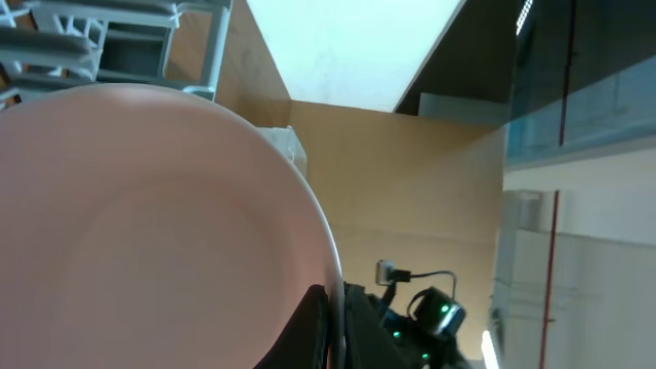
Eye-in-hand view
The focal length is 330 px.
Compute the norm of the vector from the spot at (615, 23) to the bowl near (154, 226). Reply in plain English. approx 8.1 ft
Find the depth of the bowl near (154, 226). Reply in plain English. It's roughly 0.4 ft from the lens.
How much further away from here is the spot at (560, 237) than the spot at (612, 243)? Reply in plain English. 1.2 ft behind.
